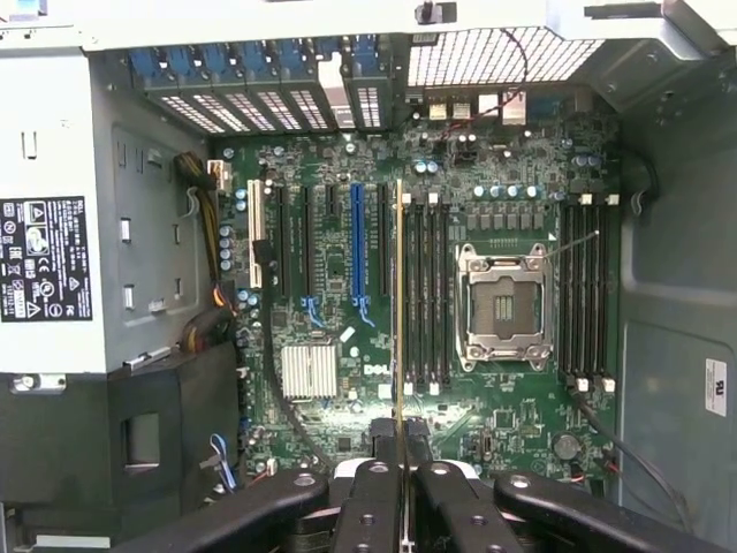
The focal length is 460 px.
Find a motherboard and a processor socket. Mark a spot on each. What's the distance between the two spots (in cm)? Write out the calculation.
Motherboard: pixel (504, 275), depth ≈ 36.0 cm
Processor socket: pixel (502, 298), depth ≈ 36.3 cm
Gap across the image ≈ 1.8 cm
Depth gap = 36.3 − 36.0 = 0.3 cm
Total distance = √(gap across the image² + depth gap²) = √(1.8² + 0.3²) = 1.8 cm
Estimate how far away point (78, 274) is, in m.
0.233
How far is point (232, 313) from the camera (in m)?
0.326
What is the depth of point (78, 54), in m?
0.224
